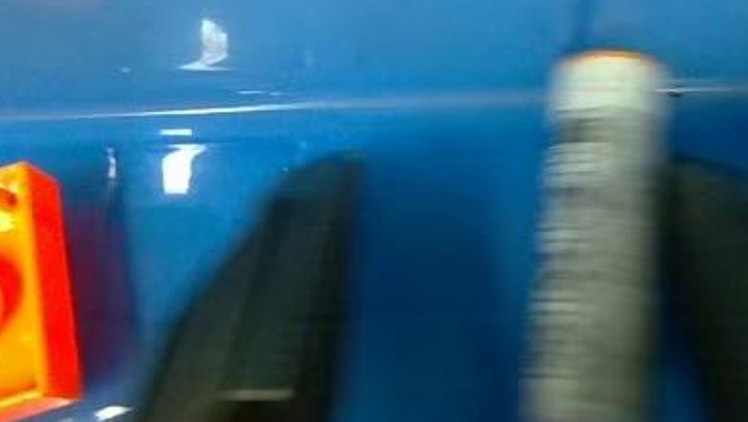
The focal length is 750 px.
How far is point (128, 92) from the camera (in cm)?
11.7
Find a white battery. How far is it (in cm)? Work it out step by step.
Location: (597, 274)
Endpoints: (537, 237), (653, 247)
Span in pixels = sqrt((653 - 537)^2 + (247 - 237)^2) = 116 px
True span: about 1.5 cm
Distance = focal length * true span / span in pixels = 750 * 1.5 / 116 = 9.7 cm
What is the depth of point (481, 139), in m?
0.116
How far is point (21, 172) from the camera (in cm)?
10.6
